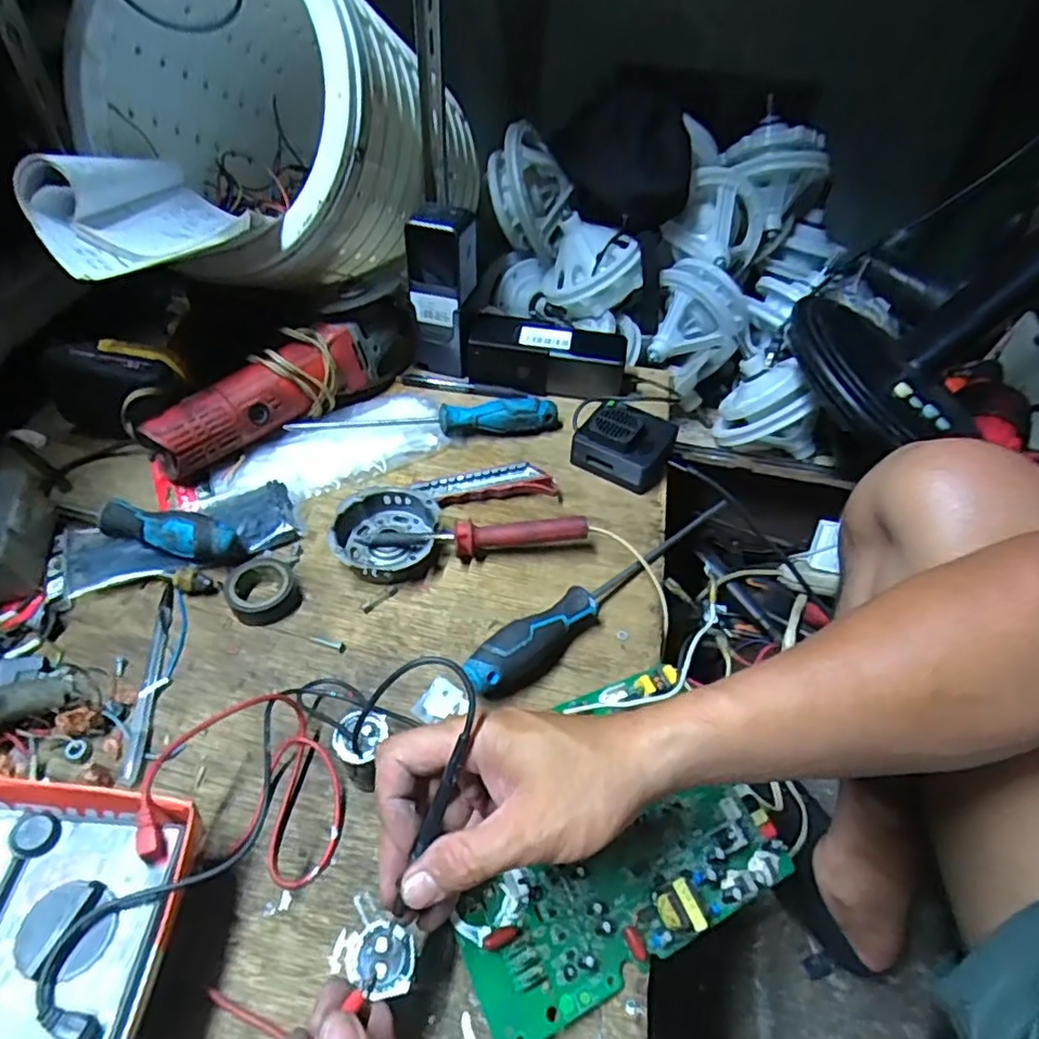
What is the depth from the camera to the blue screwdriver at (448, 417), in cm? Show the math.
Edges: (288, 424), (561, 424)
Actual size parallel to the image plane ≈ 25.9 cm
Size in the image = 561 - 288 = 273 px
Focal length ≈ 650 px
Depth = focal length × actual size / size in the image = 650 × 25.9 / 273 = 61.7 cm
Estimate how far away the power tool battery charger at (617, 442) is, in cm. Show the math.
Edges: (575, 430), (666, 468)
Actual size parallel to the image plane ≈ 9.1 cm
Size in the image = √((666 - 575)² + (468 - 430)²) = 99 px
Depth = focal length × actual size / size in the image = 650 × 9.1 / 99 = 59.7 cm
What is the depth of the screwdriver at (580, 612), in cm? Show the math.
Edges: (468, 676), (725, 506)
Actual size parallel to the image plane ≈ 23.8 cm
Size in the image = √((725 - 468)² + (676 - 506)²) = 308 px
Depth = focal length × actual size / size in the image = 650 × 23.8 / 308 = 50.2 cm
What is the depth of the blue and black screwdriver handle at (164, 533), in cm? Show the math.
Edges: (102, 509), (248, 554)
Actual size parallel to the image plane ≈ 11.9 cm
Size in the image = √((248 - 102)² + (554 - 509)²) = 153 px
Depth = focal length × actual size / size in the image = 650 × 11.9 / 153 = 50.6 cm
